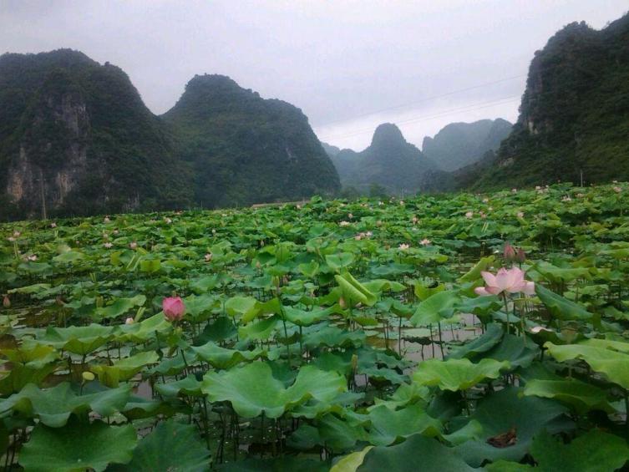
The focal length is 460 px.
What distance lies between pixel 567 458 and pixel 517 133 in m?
37.2

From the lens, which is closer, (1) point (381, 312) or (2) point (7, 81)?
(1) point (381, 312)

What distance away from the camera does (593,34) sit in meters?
34.1

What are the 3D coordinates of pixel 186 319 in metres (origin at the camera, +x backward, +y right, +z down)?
(-2.29, -0.63, 0.41)

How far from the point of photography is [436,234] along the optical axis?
5400mm

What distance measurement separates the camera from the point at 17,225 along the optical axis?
12.3 meters

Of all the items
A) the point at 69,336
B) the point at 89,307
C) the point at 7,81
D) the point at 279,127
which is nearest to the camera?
the point at 69,336

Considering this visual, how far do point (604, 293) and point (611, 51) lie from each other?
122 feet

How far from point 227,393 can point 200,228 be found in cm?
612

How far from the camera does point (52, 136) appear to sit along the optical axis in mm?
36855

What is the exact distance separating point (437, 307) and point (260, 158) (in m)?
49.2

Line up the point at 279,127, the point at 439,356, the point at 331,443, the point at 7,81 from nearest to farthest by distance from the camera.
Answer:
the point at 331,443, the point at 439,356, the point at 7,81, the point at 279,127

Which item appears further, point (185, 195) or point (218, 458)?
point (185, 195)

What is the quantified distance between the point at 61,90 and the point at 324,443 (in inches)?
1699

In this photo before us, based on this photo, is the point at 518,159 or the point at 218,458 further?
the point at 518,159

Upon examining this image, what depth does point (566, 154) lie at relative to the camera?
28.1 meters

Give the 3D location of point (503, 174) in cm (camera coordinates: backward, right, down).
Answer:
(-2862, 1172, -384)

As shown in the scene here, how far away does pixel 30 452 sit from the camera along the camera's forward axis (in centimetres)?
93

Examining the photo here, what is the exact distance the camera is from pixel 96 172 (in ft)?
114

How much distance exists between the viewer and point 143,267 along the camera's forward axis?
3140mm

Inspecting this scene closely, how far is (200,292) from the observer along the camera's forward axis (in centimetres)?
299

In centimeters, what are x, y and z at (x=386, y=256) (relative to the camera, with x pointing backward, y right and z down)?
(-363, 56, 16)

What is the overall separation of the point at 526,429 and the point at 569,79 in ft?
124
